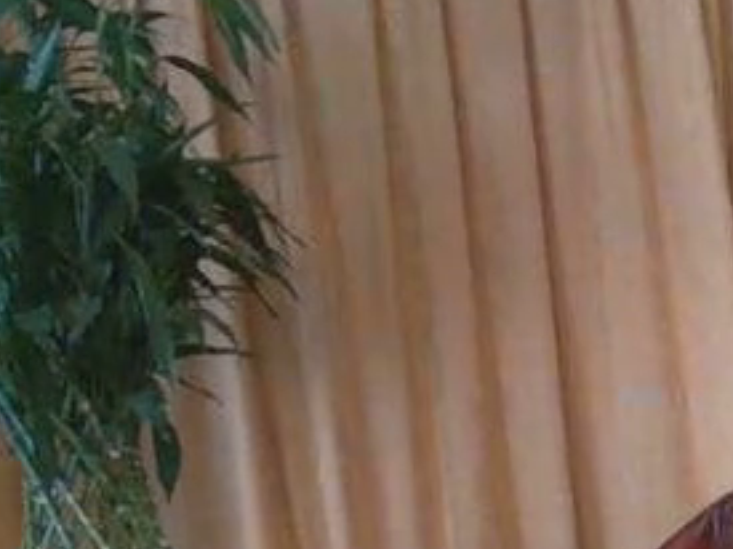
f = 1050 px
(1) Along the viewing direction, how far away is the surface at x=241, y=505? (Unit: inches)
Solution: ~92.3 inches
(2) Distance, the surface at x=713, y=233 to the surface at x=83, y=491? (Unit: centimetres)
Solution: ~129.4 centimetres
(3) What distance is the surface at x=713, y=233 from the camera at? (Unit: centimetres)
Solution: ~209.8 centimetres
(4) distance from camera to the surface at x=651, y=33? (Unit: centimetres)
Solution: ~218.9 centimetres
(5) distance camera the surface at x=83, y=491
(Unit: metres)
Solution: ~1.706 metres
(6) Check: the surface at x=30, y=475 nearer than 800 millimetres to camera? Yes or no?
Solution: no
